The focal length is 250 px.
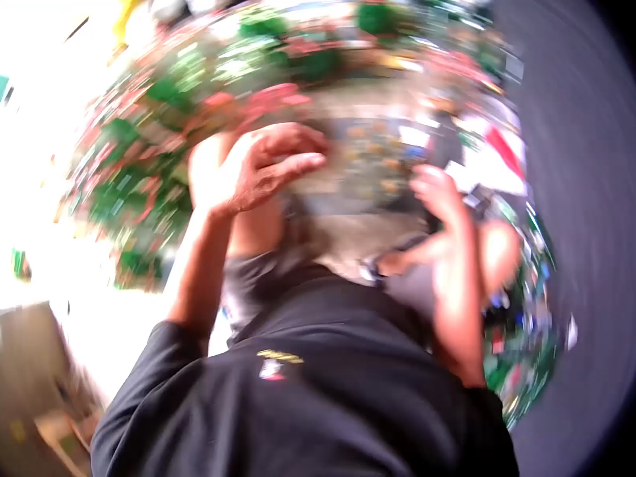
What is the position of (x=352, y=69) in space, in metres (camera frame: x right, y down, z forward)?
(0.170, -0.734, 0.881)

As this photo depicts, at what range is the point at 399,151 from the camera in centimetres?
68.7

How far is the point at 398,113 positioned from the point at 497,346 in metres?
1.003

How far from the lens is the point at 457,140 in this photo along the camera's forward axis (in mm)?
810

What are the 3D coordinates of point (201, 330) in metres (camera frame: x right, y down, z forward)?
(-0.172, 0.141, 0.322)

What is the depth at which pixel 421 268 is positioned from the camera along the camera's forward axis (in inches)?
19.40

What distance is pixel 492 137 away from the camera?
773 millimetres

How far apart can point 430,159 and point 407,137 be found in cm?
12.3

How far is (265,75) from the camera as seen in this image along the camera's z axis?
0.692 meters

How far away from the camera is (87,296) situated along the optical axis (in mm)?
612

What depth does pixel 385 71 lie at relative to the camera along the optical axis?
86.9 centimetres

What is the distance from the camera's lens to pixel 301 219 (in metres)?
0.856

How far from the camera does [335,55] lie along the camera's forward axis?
0.841 metres

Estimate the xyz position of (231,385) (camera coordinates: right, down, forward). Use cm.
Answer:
(-7.0, 12.8, 17.3)

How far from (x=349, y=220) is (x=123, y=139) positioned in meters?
0.782

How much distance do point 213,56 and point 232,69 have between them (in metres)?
0.190

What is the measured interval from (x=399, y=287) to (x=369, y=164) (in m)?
0.379

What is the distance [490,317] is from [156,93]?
148.8cm
